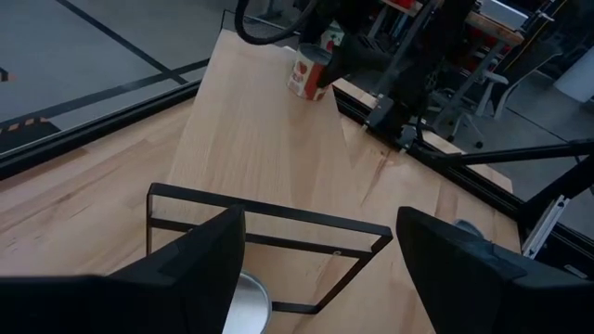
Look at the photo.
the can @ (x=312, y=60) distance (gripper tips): 347mm
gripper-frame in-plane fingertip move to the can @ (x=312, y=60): right 7mm and up 56mm
